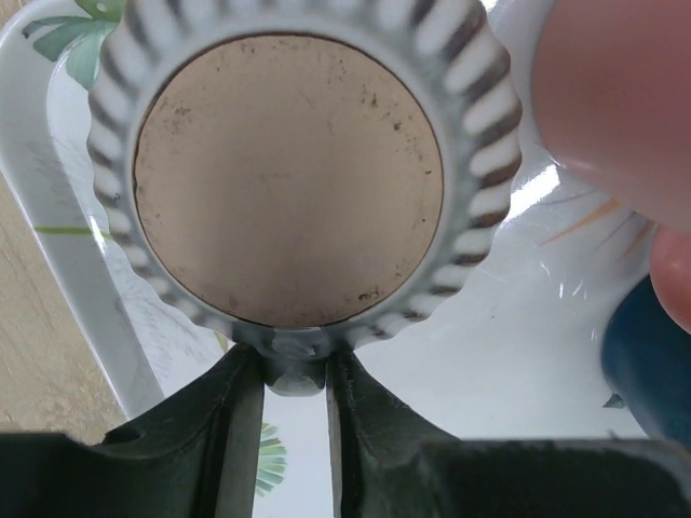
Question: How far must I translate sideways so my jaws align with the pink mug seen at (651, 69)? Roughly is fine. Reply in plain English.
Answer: To line the gripper up with the pink mug seen at (651, 69), it needs to move 76 millimeters right.

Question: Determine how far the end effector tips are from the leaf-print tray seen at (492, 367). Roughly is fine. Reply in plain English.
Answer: The Euclidean distance from the gripper fingertips to the leaf-print tray seen at (492, 367) is 98 millimeters.

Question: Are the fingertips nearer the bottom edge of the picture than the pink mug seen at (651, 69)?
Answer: Yes.

